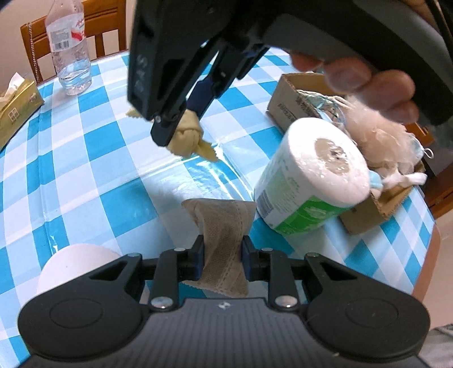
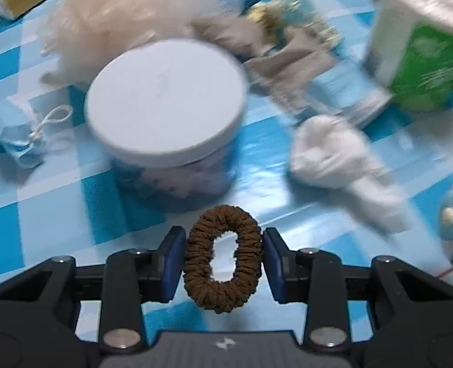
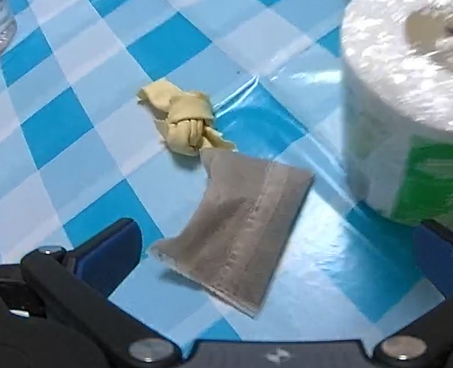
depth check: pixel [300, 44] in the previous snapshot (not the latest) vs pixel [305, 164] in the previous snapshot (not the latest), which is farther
pixel [300, 44] in the previous snapshot (not the latest)
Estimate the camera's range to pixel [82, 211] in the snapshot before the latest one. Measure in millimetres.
242 mm
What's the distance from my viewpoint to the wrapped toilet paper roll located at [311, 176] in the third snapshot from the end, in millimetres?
162 mm
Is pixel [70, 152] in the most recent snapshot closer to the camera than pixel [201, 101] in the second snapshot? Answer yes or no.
no
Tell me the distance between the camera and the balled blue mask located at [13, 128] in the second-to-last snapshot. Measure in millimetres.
234 mm
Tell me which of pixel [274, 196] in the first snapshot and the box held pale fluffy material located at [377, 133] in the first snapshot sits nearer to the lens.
pixel [274, 196] in the first snapshot
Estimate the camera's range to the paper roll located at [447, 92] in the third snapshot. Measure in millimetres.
146 mm
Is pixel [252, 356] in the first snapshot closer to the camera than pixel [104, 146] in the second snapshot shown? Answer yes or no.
yes
